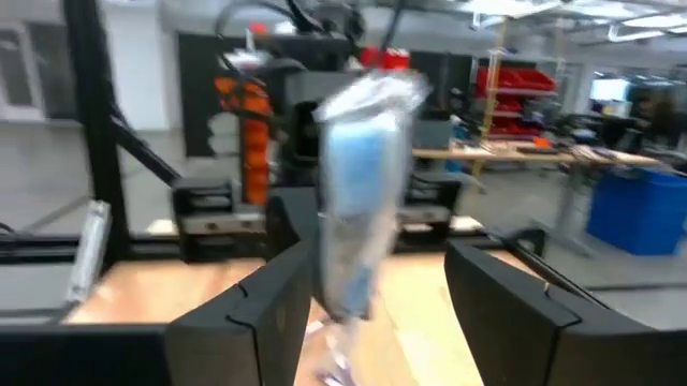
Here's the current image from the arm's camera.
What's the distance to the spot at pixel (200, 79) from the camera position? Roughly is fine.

About 386 cm.

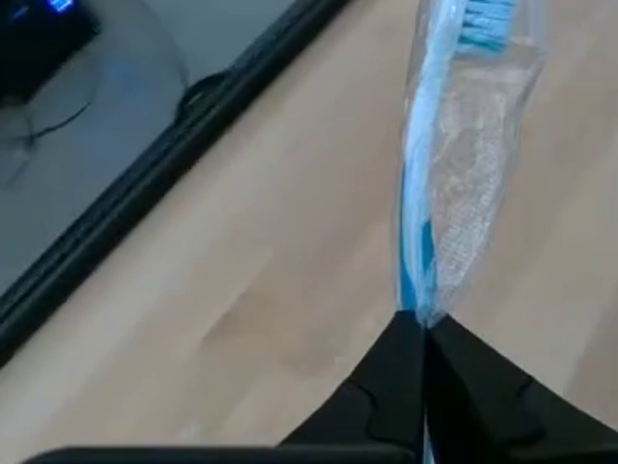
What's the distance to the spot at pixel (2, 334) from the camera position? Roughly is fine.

About 38 cm.

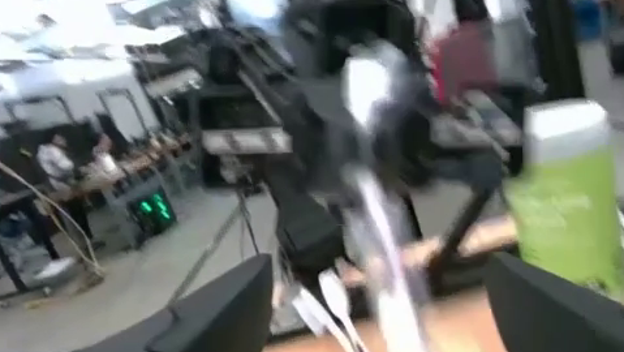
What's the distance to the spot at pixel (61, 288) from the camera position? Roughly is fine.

About 414 cm.

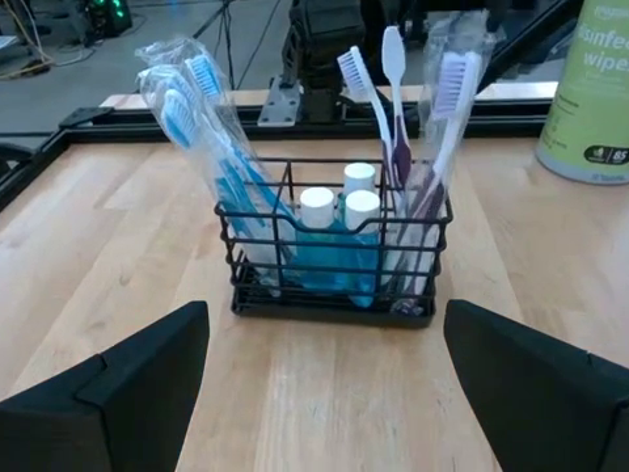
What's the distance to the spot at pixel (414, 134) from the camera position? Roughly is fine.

About 55 cm.

